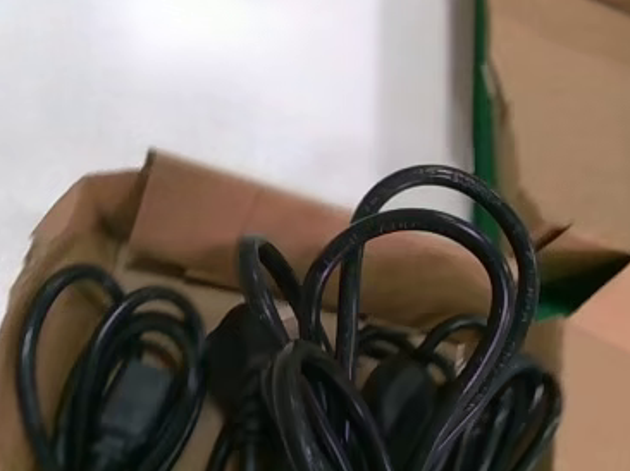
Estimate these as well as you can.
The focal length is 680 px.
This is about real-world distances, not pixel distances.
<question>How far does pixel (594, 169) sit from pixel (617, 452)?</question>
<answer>18.9 centimeters</answer>
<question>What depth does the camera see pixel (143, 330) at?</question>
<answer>27.6 centimeters</answer>
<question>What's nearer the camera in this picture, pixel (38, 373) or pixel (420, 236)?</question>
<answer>pixel (38, 373)</answer>
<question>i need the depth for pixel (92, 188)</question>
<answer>26.5 centimeters</answer>
